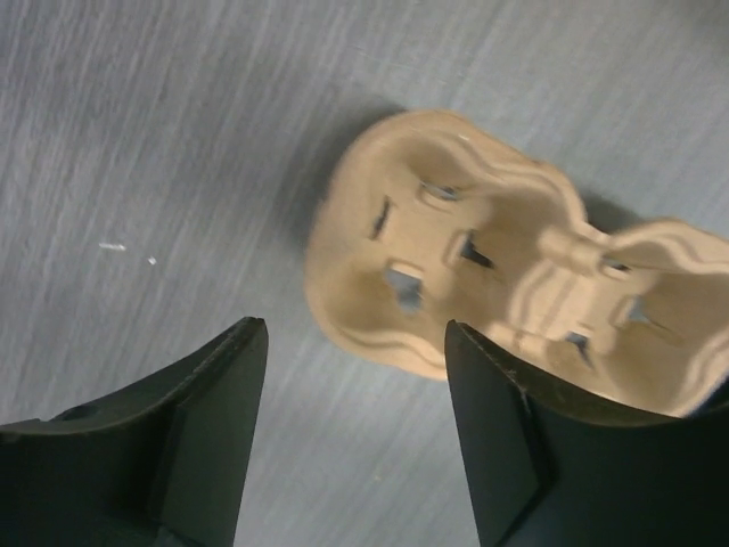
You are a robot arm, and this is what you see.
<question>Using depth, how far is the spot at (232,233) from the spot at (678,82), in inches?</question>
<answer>9 in</answer>
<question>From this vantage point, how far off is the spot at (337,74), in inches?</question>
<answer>7 in</answer>
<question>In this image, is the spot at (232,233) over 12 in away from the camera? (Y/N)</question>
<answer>N</answer>
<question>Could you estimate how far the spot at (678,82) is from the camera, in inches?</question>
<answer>8 in</answer>
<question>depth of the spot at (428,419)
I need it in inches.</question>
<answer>10 in</answer>
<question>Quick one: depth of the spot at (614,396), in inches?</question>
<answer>9 in</answer>
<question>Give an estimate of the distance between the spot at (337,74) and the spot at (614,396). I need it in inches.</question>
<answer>8 in</answer>
